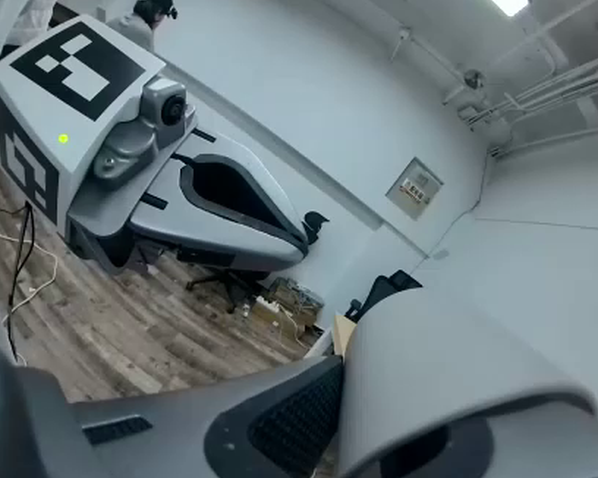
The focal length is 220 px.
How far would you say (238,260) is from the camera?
139 mm

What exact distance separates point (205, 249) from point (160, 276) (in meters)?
1.789

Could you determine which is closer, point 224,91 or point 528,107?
point 528,107

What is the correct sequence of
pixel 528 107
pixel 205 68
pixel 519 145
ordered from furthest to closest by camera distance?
pixel 205 68 > pixel 519 145 > pixel 528 107

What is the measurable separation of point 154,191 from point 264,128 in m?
2.220

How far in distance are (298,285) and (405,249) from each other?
1163 millimetres

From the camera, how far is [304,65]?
1.925m

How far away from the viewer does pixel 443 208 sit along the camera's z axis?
6.621ft

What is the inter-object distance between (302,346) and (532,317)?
5.828 ft

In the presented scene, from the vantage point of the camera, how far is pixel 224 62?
1.970 meters

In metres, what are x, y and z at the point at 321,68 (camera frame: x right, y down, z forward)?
(0.149, -1.686, 1.919)

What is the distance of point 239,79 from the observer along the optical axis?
6.518 ft

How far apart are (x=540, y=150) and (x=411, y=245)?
1.668 metres

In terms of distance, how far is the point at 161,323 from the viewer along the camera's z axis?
4.053 ft

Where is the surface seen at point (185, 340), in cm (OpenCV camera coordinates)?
(-69.6, 58.6, 123.2)

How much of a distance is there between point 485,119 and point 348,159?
151.6 cm

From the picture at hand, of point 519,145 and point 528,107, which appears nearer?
point 528,107

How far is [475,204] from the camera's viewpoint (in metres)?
1.939

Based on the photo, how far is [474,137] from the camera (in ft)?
6.186

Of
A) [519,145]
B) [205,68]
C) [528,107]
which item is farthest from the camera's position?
[205,68]

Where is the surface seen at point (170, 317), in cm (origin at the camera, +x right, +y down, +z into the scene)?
(-82.4, 47.5, 132.0)

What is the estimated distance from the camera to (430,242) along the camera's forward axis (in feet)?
6.808
